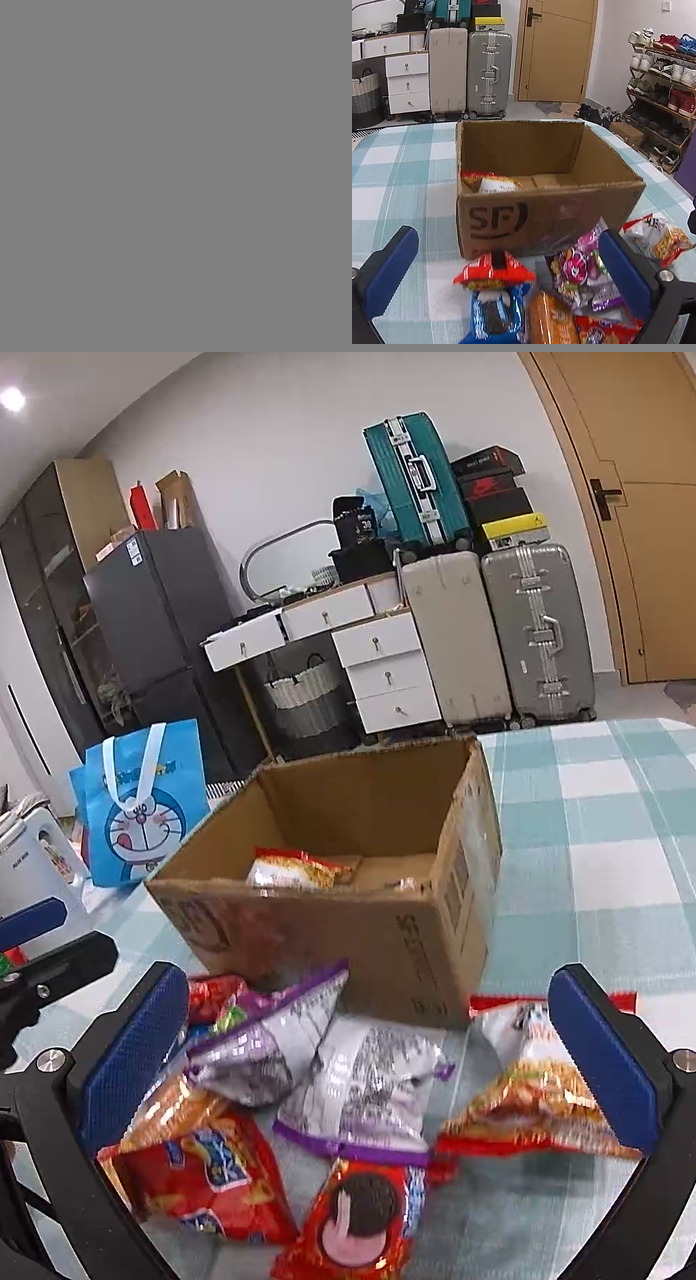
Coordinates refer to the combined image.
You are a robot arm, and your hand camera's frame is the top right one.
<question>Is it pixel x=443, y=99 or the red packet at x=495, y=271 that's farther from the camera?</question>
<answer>pixel x=443, y=99</answer>
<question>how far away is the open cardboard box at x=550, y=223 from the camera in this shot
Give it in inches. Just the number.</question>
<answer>8.5</answer>
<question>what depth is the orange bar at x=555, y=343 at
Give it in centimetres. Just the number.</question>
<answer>13.5</answer>
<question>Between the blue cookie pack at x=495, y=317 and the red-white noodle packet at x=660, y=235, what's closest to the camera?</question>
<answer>blue cookie pack</answer>
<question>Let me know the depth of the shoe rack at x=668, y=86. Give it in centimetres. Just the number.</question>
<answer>139.9</answer>
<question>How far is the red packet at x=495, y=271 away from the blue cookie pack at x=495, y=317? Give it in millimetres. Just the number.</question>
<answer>46</answer>
